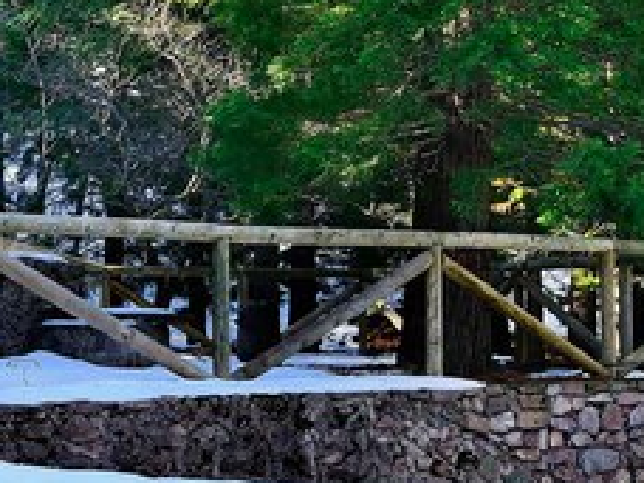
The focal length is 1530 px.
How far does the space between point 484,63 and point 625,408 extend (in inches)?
115

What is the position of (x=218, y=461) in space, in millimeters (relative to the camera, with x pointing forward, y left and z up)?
(9404, 632, -1354)

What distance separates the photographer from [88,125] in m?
20.4

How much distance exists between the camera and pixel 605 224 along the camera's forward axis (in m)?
16.9

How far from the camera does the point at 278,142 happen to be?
14392 mm

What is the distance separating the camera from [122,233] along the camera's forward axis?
30.6 ft

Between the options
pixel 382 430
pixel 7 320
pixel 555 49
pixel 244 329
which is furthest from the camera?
pixel 244 329

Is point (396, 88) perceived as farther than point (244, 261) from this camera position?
No

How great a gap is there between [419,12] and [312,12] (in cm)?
136

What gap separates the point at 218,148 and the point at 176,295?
10900 mm

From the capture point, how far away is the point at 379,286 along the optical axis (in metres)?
10.3

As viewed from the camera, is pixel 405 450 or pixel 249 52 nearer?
pixel 405 450

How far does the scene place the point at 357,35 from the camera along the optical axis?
42.3ft

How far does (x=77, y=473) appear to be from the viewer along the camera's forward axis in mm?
7975

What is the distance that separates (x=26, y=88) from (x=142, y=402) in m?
12.6

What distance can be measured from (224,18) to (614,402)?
5.52 metres

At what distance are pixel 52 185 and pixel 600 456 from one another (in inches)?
578

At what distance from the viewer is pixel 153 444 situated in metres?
9.10

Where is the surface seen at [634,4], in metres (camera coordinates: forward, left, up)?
(12.96, -2.52, 1.94)

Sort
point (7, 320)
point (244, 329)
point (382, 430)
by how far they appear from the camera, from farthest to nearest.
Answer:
point (244, 329) → point (7, 320) → point (382, 430)

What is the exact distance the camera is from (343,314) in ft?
33.9

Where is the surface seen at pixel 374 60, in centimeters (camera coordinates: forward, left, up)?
(1254, -41, 146)

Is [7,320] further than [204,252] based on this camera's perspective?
No
